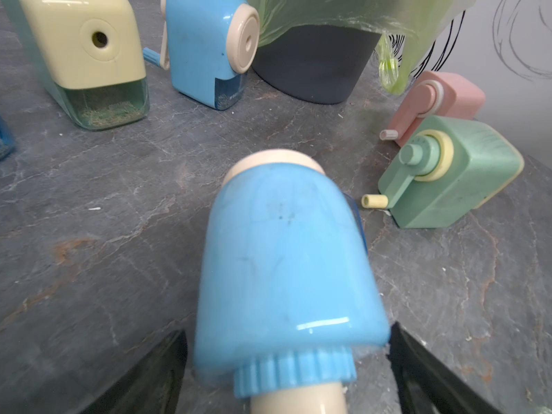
Estimate the distance between the camera and the mint sharpener near (x=458, y=171).
A. 7 centimeters
B. 33 centimeters
C. 15 centimeters
D. 3 centimeters
C.
Estimate the distance between the camera and the spot at pixel (x=127, y=388).
A. 7 centimeters
B. 11 centimeters
A.
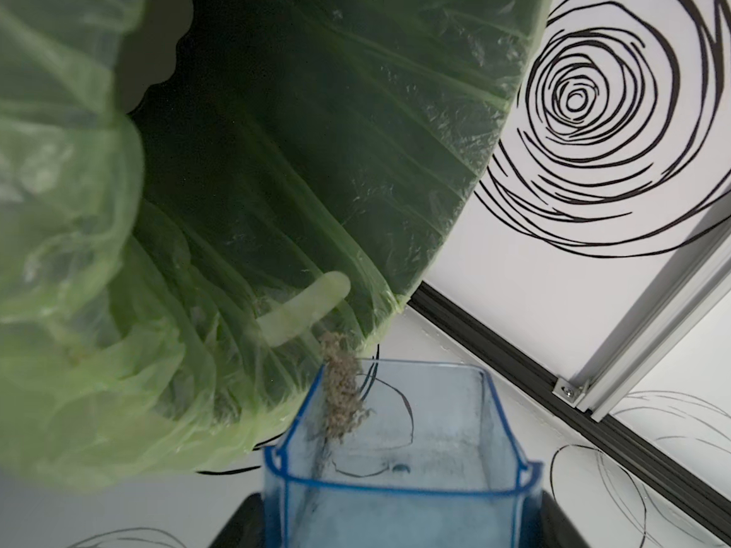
Estimate the distance between the camera and the spot at pixel (x=682, y=199).
A. 37 centimeters
B. 18 centimeters
A.
Estimate the distance between the camera and the spot at pixel (x=629, y=350).
A. 43 centimeters
B. 68 centimeters
C. 106 centimeters
A.
